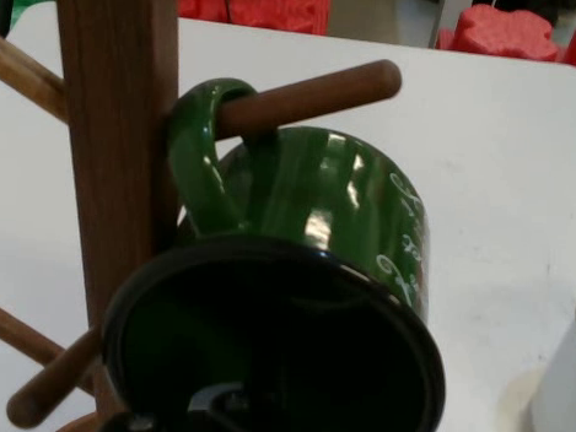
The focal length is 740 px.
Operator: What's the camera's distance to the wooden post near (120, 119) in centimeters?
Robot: About 18.8 cm
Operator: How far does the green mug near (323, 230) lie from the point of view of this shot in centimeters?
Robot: About 18.3 cm
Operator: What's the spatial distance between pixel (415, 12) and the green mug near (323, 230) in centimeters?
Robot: About 199.6 cm
